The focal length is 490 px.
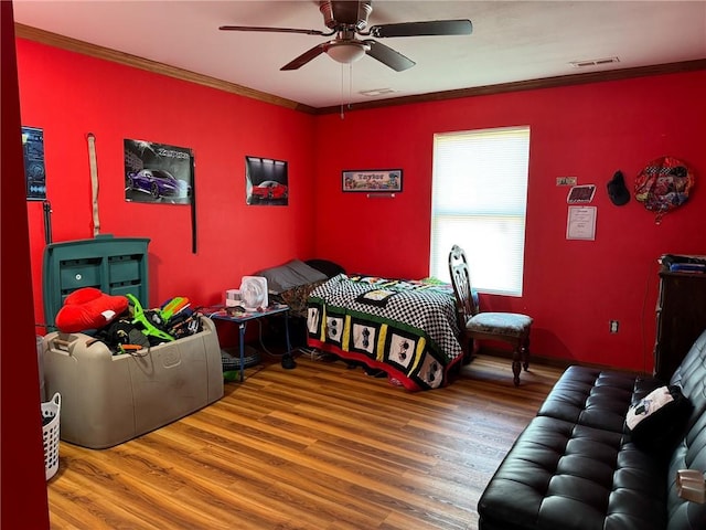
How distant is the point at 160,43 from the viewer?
134 inches

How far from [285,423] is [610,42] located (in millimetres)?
3366

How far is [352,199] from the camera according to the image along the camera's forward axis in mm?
5559

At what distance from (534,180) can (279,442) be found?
3.13 meters

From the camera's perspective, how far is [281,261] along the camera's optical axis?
538 centimetres

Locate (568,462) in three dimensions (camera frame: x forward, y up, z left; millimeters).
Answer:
(2002, -801, -877)

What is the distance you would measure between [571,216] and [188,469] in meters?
3.60

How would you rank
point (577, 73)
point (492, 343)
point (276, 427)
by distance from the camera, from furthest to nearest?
1. point (492, 343)
2. point (577, 73)
3. point (276, 427)

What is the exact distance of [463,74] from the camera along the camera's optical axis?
414 centimetres

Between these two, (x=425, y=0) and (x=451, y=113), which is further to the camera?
(x=451, y=113)

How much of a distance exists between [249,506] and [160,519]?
1.33 ft

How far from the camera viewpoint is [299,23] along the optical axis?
3057mm

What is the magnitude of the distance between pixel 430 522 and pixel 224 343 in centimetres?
294

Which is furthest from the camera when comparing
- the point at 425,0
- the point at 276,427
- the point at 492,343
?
the point at 492,343

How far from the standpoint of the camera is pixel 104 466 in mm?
2715

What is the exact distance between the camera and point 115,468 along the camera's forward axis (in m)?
2.70

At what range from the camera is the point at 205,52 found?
11.8 ft

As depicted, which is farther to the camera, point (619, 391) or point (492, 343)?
point (492, 343)

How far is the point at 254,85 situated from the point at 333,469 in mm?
3489

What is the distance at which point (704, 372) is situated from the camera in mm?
2264

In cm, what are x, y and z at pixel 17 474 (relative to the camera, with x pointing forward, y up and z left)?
(84, -36, 58)

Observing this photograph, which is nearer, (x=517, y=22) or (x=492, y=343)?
(x=517, y=22)

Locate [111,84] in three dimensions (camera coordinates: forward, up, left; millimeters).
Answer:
(3635, 1332, 1781)
